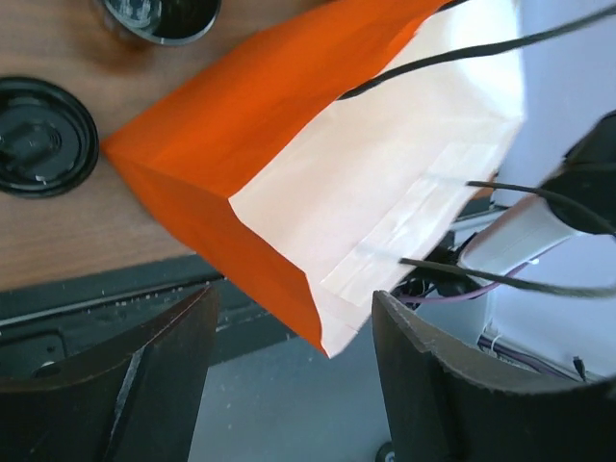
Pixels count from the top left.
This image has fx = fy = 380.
Point (366,441) appears at a camera distance of 67.5 cm.
The range from the camera to point (74,131) is 29.8 cm.
The range from the camera to point (563,84) is 67.7 cm.
Of point (170,444) and point (194,64), the camera is closer to point (170,444).
Looking at point (22,129) and point (60,346), the one further back is point (60,346).
The real-world distance between point (170,444) and point (74,131) is approximately 28.8 cm.
